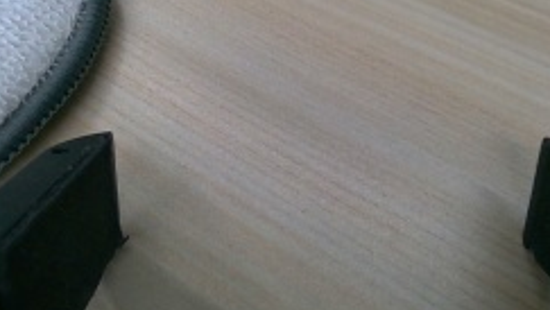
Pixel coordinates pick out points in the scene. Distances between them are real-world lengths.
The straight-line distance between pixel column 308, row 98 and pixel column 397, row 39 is 3 cm.
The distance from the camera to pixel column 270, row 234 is 10 cm.
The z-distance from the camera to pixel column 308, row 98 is 12 cm.
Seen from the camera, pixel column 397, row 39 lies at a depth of 12 cm.
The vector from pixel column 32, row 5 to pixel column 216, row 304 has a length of 8 cm.
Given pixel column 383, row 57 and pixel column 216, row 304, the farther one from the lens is pixel column 383, row 57.
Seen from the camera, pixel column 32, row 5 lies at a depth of 12 cm.
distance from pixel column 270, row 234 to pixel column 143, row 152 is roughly 3 cm
